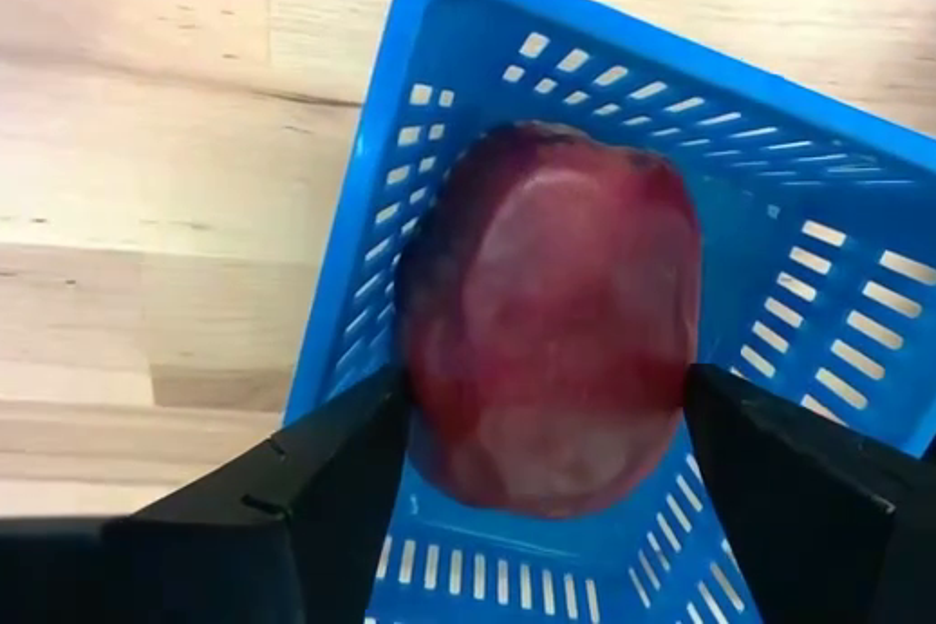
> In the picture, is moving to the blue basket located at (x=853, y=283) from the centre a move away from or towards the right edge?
towards
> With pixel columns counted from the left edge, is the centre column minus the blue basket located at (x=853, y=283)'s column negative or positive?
negative
